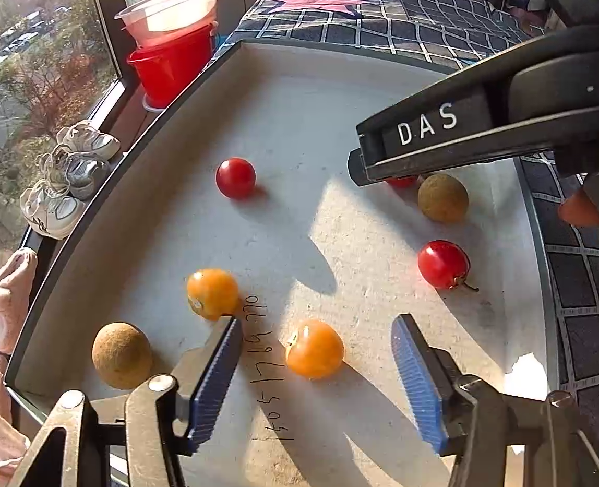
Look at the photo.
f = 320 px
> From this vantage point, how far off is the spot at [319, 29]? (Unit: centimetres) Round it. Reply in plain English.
31 cm or so.
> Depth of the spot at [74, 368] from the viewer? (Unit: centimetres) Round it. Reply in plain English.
I'd estimate 12 cm.
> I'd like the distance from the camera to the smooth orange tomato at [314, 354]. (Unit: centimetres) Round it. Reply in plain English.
It's 11 cm away.
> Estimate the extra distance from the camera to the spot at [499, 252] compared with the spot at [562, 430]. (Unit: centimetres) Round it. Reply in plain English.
The gap is 11 cm.
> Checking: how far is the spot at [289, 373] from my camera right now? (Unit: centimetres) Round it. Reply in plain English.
Close to 12 cm.
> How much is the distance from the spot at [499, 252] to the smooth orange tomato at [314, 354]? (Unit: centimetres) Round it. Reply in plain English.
12 cm or so.
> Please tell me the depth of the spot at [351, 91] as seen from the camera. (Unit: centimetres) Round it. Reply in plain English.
About 24 cm.
